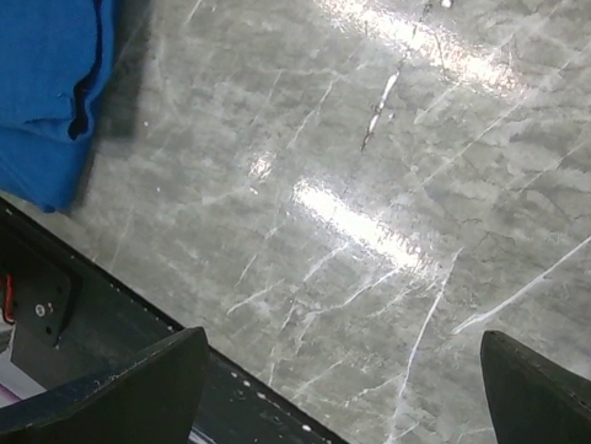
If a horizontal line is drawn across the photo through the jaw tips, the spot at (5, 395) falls below it.
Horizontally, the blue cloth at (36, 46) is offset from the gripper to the left.
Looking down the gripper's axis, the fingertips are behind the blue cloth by 9 inches.
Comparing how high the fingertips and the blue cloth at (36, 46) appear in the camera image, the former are lower.
